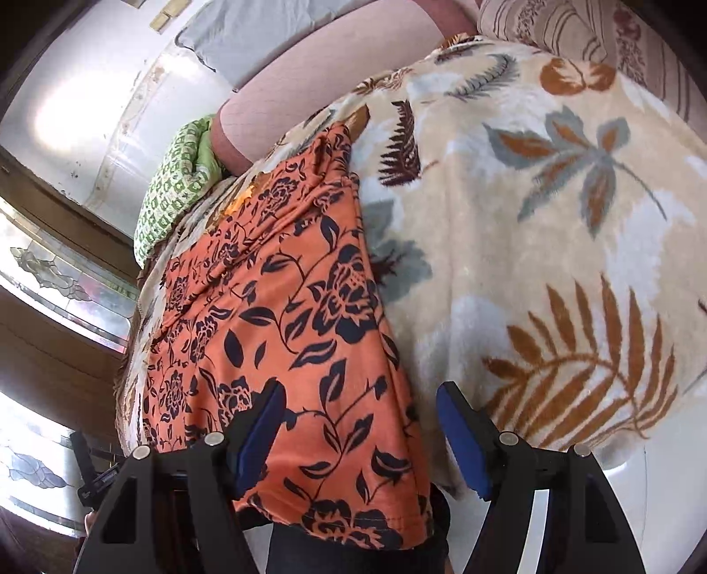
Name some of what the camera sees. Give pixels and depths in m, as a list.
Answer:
- green patterned cloth (176, 186): 0.602 m
- pink pillow (283, 102): 0.519 m
- blanket (552, 230): 0.130 m

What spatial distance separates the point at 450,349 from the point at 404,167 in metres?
0.188

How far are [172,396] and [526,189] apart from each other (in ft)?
1.558

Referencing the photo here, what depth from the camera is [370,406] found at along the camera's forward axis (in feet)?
0.491

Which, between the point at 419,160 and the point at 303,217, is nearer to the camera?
the point at 419,160

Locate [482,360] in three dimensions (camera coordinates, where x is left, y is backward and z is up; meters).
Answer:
(-0.067, -0.132, -0.027)

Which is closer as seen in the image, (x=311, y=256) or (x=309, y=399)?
(x=309, y=399)

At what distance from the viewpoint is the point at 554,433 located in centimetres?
10.4

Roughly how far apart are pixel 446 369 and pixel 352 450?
0.243 ft

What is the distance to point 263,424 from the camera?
8.4cm

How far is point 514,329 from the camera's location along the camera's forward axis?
129mm

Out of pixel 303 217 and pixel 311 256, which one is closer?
pixel 311 256

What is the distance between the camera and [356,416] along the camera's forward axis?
154 mm

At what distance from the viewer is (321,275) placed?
0.202 metres

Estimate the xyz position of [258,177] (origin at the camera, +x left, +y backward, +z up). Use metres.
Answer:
(0.190, -0.454, 0.256)

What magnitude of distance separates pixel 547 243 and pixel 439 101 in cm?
20.8

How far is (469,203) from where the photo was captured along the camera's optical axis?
0.153 metres

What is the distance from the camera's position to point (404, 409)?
140mm
